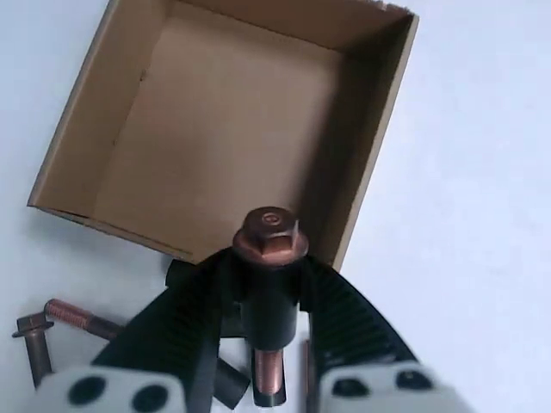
Input: How far off is the spot at pixel <334, 33> from whoever took this picture? Give it in centimetres.
Output: 22.9 cm
Input: Pick the farther one: the spot at pixel <514, 316> or the copper hex-head bolt at <271, 235>.
Output: the spot at pixel <514, 316>
Input: Is the black cylindrical sleeve at <269, 313> at less than 7 cm from the camera?
Output: no
Input: From the camera, how far is the spot at pixel <315, 21>? Give it in centimetres.
Output: 22.5 cm
Input: Which sits further from the lens, the spot at pixel <51, 187> or the spot at pixel <309, 132>?
Output: the spot at pixel <309, 132>
